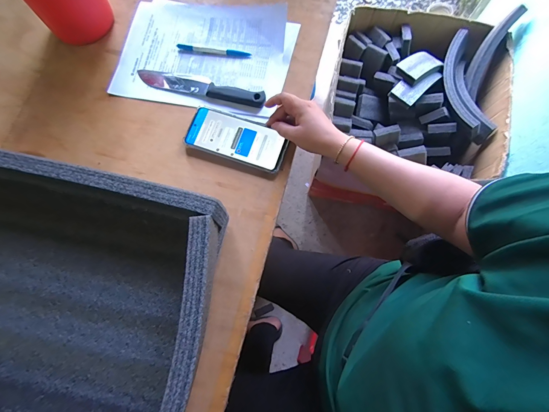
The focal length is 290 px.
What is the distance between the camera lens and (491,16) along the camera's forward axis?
113.9 cm

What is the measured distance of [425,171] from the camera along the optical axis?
39.2 centimetres

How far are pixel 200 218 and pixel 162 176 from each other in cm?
17.5

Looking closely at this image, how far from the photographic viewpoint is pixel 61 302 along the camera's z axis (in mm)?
414

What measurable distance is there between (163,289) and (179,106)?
1.017 feet

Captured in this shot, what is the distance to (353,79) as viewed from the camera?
3.122ft

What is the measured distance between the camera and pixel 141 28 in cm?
55.9

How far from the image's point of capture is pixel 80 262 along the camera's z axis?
0.43 metres

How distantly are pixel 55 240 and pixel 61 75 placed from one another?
308 mm

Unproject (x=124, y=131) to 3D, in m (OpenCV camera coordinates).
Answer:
(-0.259, -0.128, 0.504)

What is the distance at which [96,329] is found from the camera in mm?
405

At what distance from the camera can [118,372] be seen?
387mm

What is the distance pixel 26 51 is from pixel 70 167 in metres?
0.34

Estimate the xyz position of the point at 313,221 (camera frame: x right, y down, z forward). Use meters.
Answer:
(0.161, 0.065, 1.218)

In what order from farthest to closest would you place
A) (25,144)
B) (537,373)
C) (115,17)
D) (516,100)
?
(516,100)
(115,17)
(25,144)
(537,373)

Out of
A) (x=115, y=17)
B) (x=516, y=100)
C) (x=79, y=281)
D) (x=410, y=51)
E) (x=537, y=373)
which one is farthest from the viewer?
(x=410, y=51)

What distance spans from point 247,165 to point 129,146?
0.677 feet

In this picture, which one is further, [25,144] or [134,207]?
[25,144]

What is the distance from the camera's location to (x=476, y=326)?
7.51 inches

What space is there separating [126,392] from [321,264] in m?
0.39

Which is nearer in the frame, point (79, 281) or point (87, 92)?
point (79, 281)

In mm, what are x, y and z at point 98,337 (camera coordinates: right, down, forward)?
(-242, 180, 401)

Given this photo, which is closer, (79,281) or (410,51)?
(79,281)
